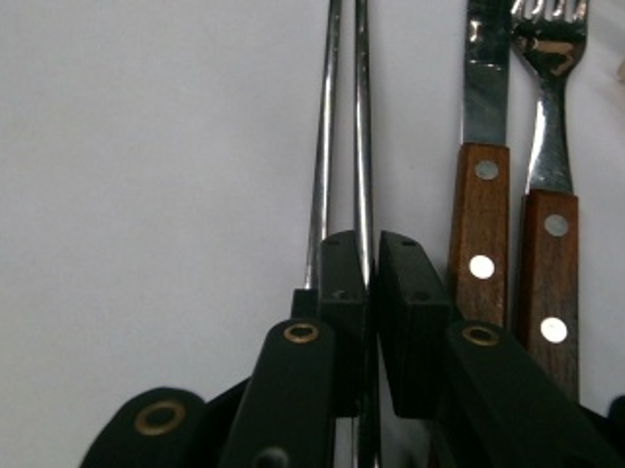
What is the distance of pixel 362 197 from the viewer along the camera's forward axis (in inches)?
4.77

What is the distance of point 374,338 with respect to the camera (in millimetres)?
90

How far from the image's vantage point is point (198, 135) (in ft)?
0.439

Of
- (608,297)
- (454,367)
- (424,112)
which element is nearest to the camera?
(454,367)

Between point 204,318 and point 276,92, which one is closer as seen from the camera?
point 204,318

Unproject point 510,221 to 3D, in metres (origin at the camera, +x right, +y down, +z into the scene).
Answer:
(0.055, -0.004, 0.116)

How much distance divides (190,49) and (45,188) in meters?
0.065

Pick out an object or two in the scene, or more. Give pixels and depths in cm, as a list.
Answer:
- knife (479, 195): 11.0 cm

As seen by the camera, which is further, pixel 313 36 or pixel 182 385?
pixel 313 36

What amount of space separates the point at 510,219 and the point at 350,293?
0.064 m

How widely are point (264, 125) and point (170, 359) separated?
0.073 metres

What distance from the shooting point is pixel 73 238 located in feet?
0.416

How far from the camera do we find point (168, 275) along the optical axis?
120 mm

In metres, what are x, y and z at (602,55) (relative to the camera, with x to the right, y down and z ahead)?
(0.092, -0.057, 0.131)

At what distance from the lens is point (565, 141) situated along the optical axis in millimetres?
118

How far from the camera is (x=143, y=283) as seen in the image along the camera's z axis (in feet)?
0.394

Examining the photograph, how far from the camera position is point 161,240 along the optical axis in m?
0.124

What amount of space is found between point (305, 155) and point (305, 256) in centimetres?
3.2
